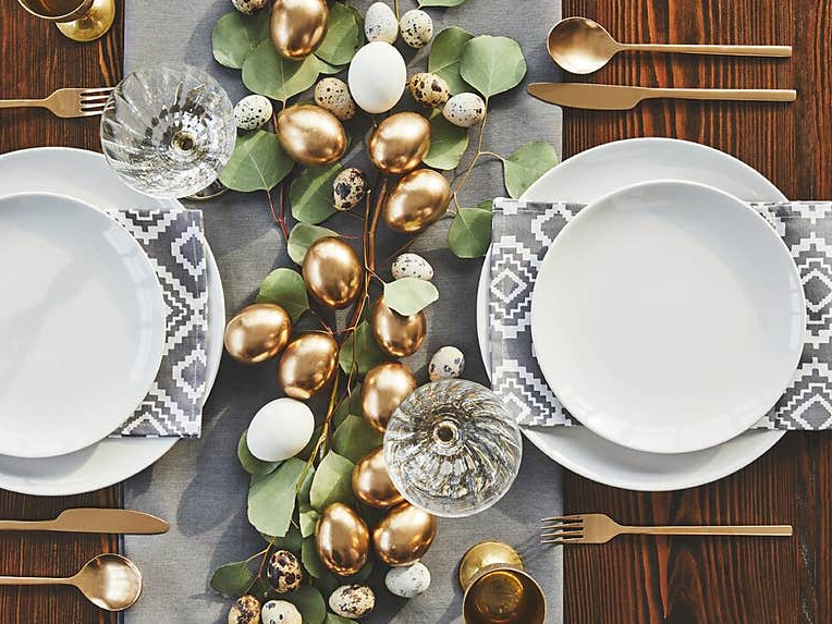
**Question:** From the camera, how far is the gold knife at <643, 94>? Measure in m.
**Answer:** 1.017 m

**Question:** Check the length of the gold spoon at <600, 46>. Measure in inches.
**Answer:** 7.6 in

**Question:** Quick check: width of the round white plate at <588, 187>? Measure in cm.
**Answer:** 27.2 cm

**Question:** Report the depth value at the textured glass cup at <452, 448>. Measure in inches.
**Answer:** 37.7 in

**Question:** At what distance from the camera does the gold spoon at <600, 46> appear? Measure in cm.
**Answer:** 101.1 cm

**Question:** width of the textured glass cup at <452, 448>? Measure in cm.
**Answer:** 10.1 cm

